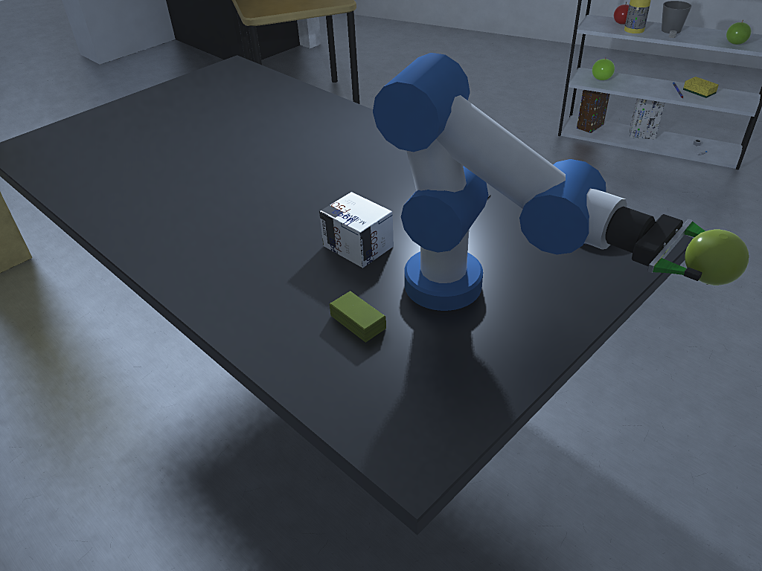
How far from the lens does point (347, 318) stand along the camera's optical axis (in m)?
0.91

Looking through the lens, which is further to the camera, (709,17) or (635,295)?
(709,17)

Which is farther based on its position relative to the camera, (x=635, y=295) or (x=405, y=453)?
(x=635, y=295)

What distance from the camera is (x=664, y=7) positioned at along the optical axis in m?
2.21

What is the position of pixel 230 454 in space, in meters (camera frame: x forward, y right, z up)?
(1.492, -0.345, -0.387)

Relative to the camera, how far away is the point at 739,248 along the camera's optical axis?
2.360 feet

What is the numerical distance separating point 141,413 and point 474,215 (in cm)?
109.4

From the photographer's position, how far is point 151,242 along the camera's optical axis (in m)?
1.10

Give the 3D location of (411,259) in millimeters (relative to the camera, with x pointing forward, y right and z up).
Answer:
(979, 45, 40)

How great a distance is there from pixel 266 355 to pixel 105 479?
2.636ft

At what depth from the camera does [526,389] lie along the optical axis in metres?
0.82

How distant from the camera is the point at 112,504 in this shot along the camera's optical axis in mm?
1406

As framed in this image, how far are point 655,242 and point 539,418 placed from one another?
0.85 m

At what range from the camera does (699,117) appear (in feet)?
8.69

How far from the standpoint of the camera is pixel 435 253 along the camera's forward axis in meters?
0.90

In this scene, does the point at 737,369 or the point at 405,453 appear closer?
the point at 405,453

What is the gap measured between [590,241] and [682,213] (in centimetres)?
152.2
